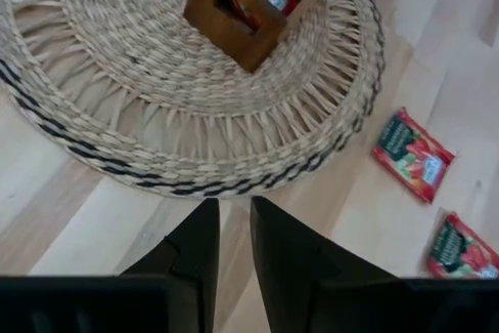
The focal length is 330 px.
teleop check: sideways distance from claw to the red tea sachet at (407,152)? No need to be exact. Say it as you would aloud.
right eighteen centimetres
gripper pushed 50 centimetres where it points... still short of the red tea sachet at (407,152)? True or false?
false
